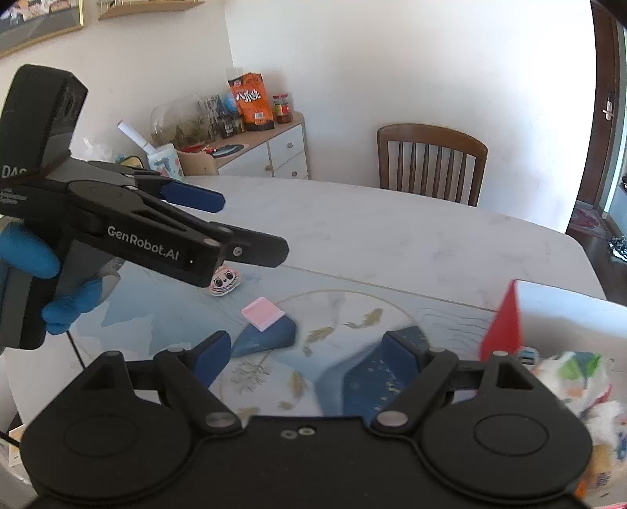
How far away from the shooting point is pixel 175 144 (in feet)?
3.035

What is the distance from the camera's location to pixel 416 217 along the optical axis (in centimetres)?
53.2

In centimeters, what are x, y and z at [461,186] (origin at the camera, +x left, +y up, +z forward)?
(-62.1, 32.7, 102.9)

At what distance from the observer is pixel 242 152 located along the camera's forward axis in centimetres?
92.7

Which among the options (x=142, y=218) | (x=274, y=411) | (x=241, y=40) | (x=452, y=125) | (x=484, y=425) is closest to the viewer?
(x=484, y=425)

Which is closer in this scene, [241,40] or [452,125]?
[452,125]

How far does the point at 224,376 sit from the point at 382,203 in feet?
1.475

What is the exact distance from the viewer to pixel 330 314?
378mm

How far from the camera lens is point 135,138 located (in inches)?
27.23

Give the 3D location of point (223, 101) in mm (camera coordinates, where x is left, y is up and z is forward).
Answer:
(393, 772, 1159)

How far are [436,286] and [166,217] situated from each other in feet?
1.201

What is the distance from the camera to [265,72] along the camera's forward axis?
114.5 centimetres

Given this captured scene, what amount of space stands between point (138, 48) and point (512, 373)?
1.231 meters

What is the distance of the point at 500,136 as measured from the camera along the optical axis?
0.889 metres

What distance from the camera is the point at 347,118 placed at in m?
1.150

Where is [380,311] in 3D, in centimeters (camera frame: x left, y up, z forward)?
(-9.6, -5.7, 37.1)

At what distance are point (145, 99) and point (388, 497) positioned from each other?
1.180 meters

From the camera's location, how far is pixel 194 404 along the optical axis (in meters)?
0.059

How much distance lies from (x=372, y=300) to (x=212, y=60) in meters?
1.303

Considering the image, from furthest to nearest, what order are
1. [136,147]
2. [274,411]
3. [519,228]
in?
[136,147] > [519,228] > [274,411]

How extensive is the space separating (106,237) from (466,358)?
14.01 inches

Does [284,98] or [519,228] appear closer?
[519,228]

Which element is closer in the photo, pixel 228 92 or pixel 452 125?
pixel 452 125
